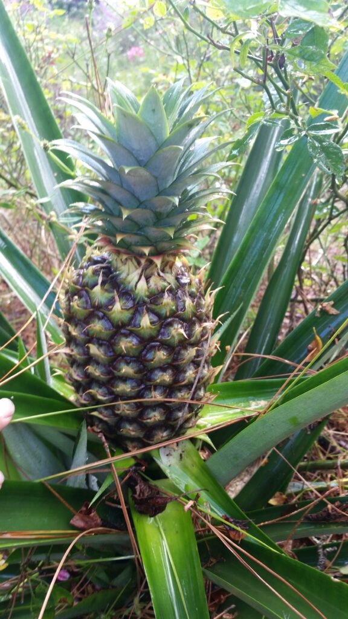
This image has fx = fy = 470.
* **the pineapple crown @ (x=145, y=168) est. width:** 128mm
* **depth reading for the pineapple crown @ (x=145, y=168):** 346mm
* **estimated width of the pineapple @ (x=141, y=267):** 100mm
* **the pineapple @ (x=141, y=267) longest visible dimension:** 279mm
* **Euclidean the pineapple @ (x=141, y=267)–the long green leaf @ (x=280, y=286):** 191mm
